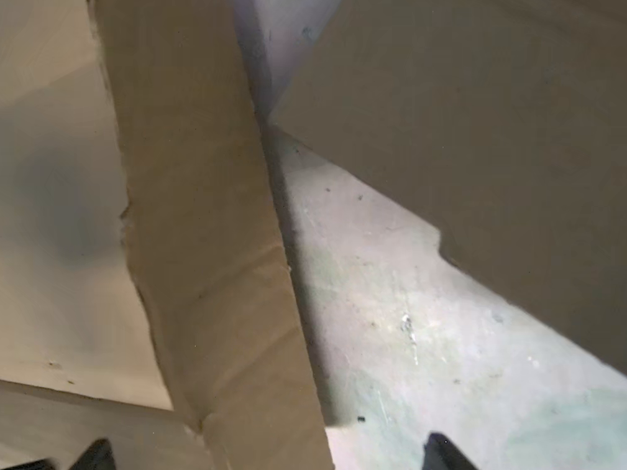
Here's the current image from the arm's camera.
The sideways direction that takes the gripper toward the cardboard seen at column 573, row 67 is right.
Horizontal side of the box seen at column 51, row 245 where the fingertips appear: right
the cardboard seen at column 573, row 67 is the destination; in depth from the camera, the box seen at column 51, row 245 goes closer
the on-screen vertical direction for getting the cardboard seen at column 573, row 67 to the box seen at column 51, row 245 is down
